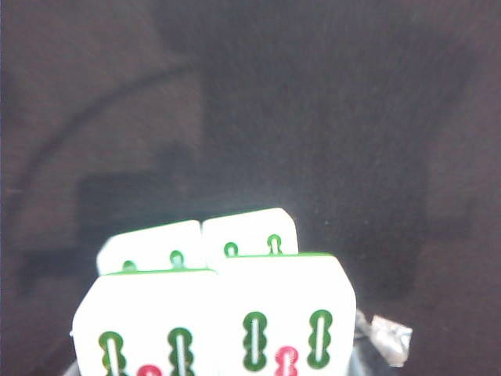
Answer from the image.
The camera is 14.0 cm above the table.
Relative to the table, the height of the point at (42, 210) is 0.0 cm.
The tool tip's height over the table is 5.3 cm.
